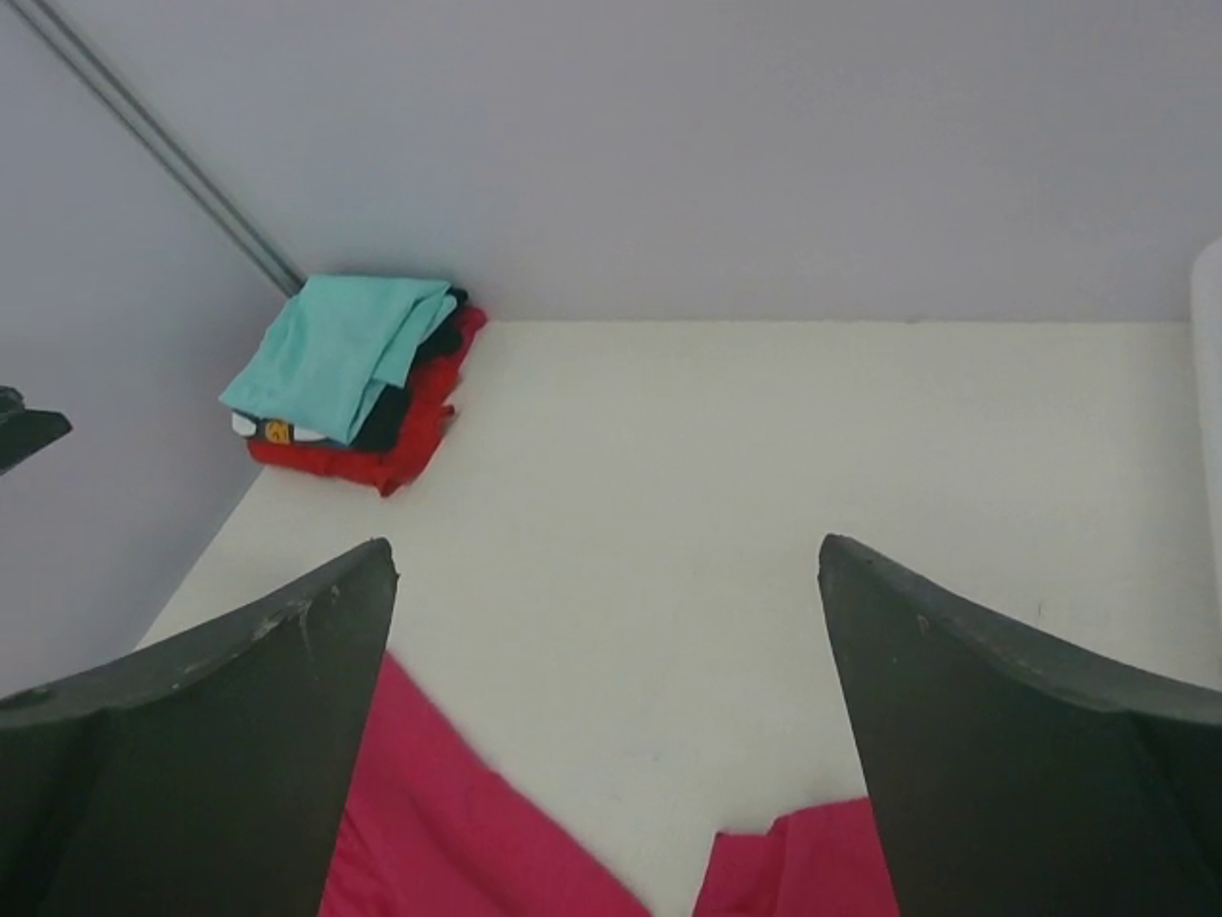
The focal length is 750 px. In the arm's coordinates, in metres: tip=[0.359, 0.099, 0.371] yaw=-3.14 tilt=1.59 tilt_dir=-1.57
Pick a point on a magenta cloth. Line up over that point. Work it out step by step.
Magenta cloth: pixel (816, 868)
Spot straight below the gripper: (866, 892)
Offset right in the picture ≈ -0.023 m
Offset up in the picture ≈ 0.013 m
Picture right, in the arm's axes = (cos(yaw), sin(yaw)) = (cos(-3.14), sin(-3.14)) = (-1.000, -0.002)
Picture up, in the arm's axes = (-sin(yaw), cos(yaw)) = (0.002, -1.000)
Move = offset right * picture right + offset up * picture up = -0.023 * (-1.000, -0.002) + 0.013 * (0.002, -1.000) = (0.023, -0.013) m
Goal = tip + move = (0.359, 0.099) + (0.023, -0.013) = (0.382, 0.086) m
Distance to move = sqrt(0.023^2 + (-0.013)^2) = 0.026 m
Lined up to begin with (within 0.02 m)? 0.026 >= 0.02, so no
